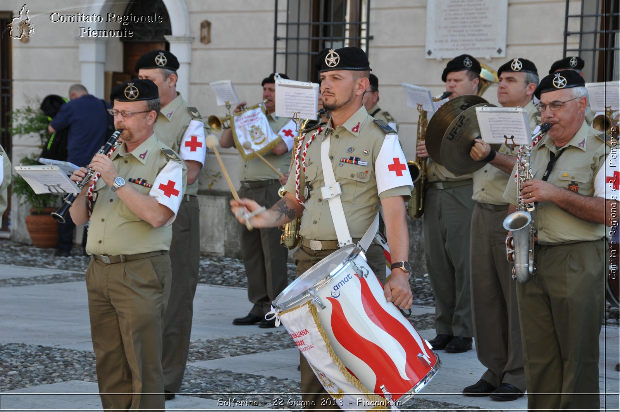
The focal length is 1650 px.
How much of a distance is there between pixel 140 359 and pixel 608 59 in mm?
10823

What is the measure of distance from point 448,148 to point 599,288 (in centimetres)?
241

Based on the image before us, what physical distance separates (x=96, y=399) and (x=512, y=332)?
279 cm

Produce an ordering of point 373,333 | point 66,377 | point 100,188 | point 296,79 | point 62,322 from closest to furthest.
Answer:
point 373,333 < point 100,188 < point 66,377 < point 62,322 < point 296,79

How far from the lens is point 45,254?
2370 cm

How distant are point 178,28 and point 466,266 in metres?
10.5

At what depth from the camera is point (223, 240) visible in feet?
75.9

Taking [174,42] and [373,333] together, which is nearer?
[373,333]

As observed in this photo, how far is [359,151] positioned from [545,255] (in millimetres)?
1211

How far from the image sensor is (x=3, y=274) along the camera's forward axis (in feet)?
67.3

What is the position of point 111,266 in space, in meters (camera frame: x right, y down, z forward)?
(-1.02, 0.31, 8.44)

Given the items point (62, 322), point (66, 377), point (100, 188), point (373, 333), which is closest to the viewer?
point (373, 333)

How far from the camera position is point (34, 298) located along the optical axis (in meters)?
17.5

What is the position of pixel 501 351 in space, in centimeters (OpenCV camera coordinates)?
(130, 99, 1122)

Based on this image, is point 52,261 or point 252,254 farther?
point 52,261

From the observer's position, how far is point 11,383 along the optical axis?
1095cm

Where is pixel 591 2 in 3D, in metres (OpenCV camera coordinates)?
(3.15, -2.28, 18.52)

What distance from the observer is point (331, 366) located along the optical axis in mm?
7281

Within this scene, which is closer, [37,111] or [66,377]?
[66,377]

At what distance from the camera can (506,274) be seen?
11.1 m

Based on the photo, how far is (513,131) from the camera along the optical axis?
8.98m

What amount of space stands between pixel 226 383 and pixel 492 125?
296 cm

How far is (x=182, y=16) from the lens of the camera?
76.5ft
